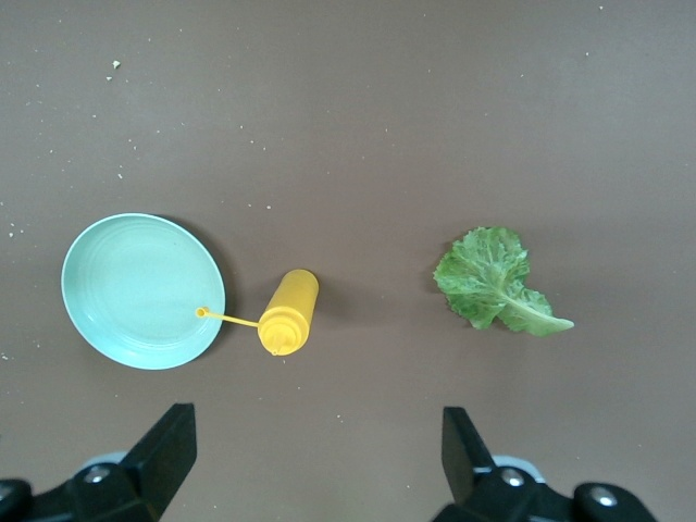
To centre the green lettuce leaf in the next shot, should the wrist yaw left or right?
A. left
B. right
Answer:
B. right
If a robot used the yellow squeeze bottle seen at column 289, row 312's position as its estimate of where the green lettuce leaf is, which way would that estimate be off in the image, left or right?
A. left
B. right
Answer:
A. left
